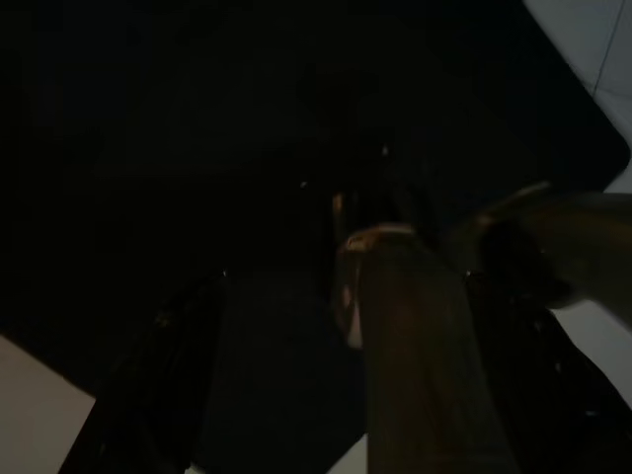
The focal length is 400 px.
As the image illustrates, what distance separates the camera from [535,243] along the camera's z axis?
11.91 inches

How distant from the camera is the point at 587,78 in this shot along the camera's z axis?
0.604m

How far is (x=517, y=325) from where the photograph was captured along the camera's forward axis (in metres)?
0.086
